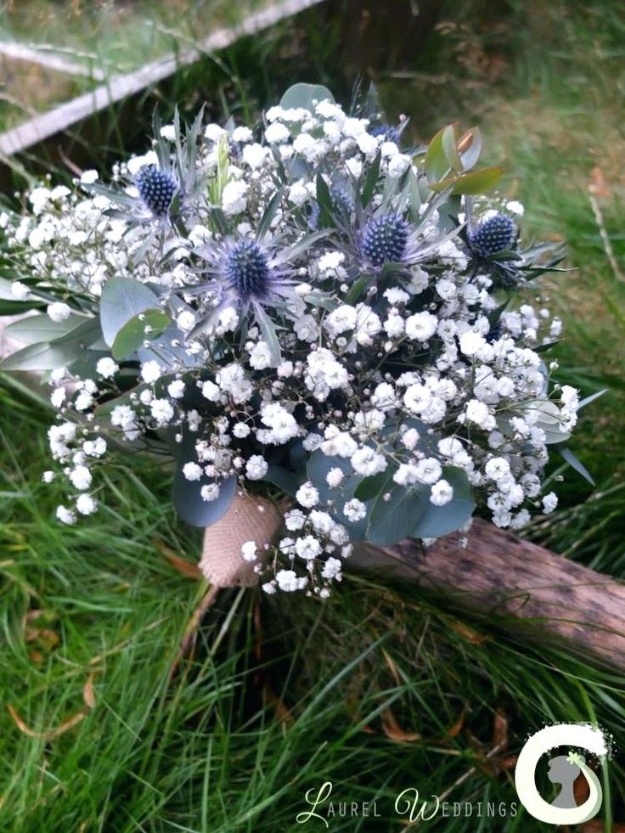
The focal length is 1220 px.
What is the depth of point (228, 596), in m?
0.932
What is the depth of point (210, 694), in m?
0.880
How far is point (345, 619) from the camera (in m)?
0.890
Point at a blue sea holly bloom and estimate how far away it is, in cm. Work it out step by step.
Location: (244, 278)
Opposite edges: (184, 290), (293, 268)
Size in the image = sqrt((293 - 184)^2 + (290 - 268)^2) = 111 px
Physical size: about 6.2 cm
Depth = focal length * physical size / size in the image = 1220 * 6.2 / 111 = 68.1 cm
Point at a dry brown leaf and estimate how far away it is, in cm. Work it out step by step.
Location: (49, 731)
Opposite edges: (15, 724), (76, 725)
Size in the image = sqrt((76 - 15)^2 + (725 - 724)^2) = 61 px
Physical size: about 4.4 cm
Depth = focal length * physical size / size in the image = 1220 * 4.4 / 61 = 88.0 cm
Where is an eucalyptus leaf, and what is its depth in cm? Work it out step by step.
Location: (419, 510)
Opposite edges: (368, 526), (471, 496)
Size in the image = sqrt((471 - 368)^2 + (526 - 496)^2) = 107 px
Physical size: about 6.0 cm
Depth = focal length * physical size / size in the image = 1220 * 6.0 / 107 = 68.4 cm
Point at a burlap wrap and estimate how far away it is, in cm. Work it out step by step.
Location: (233, 538)
Opposite edges: (212, 584), (265, 498)
Size in the image = sqrt((265 - 212)^2 + (584 - 498)^2) = 101 px
Physical size: about 6.6 cm
Depth = focal length * physical size / size in the image = 1220 * 6.6 / 101 = 79.7 cm
